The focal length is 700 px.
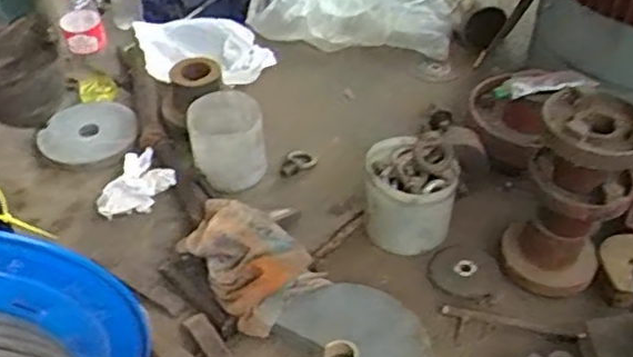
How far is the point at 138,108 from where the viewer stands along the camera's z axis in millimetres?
1055

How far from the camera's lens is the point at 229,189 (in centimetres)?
93.3

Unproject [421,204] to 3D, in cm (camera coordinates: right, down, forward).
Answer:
(12.3, 3.0, 81.3)

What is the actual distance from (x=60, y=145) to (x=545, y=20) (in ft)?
2.481

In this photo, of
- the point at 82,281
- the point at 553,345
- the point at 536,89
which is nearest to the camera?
the point at 82,281

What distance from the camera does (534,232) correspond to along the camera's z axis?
0.779 metres

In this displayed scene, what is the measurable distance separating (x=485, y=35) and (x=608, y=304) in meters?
0.568

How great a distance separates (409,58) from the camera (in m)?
1.229

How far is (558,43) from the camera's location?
3.534 ft

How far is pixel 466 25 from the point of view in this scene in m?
1.227

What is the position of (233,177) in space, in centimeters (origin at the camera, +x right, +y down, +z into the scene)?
(-10.8, -0.1, 91.1)

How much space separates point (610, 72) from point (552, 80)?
133mm

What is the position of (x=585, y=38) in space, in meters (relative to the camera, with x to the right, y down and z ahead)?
(0.398, -0.207, 1.021)

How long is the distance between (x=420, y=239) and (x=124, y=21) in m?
0.707

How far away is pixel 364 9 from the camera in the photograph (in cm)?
127.6

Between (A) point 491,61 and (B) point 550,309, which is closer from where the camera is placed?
(B) point 550,309

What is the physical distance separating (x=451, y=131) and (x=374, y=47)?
345 millimetres

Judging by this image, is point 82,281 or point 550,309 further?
point 550,309

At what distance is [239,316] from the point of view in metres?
0.778

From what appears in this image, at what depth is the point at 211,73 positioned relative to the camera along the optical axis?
98.6cm

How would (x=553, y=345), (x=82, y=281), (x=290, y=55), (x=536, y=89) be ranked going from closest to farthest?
(x=82, y=281) < (x=553, y=345) < (x=536, y=89) < (x=290, y=55)

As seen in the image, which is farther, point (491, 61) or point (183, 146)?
point (491, 61)

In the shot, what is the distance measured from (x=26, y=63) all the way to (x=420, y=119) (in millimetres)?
787
